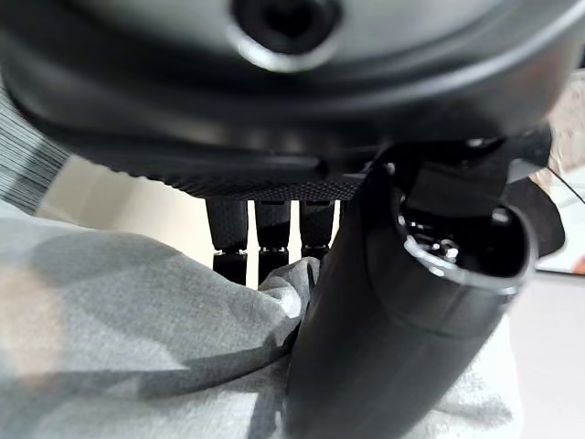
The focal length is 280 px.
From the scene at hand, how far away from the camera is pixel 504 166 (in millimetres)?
64

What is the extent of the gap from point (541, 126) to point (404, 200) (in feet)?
0.114

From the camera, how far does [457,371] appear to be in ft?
0.240

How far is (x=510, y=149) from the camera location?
0.063m

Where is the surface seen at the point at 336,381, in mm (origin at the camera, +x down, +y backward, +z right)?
(44, -81, 9)

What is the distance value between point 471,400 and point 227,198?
0.346 ft

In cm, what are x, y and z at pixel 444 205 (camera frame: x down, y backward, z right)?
(-0.6, -6.5, 3.3)

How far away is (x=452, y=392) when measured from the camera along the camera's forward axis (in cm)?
9.4

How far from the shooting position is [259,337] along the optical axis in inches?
3.25

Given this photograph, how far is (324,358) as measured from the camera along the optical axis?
0.082 m

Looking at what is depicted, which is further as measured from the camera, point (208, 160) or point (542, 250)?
point (542, 250)

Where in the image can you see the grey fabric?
(127,311)

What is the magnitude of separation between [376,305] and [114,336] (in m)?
0.082

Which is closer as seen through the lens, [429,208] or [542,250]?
[429,208]

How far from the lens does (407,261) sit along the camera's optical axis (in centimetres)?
6.0

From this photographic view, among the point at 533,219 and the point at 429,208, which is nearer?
the point at 429,208

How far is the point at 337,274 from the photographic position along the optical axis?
7.8 cm

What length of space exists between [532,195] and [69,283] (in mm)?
169
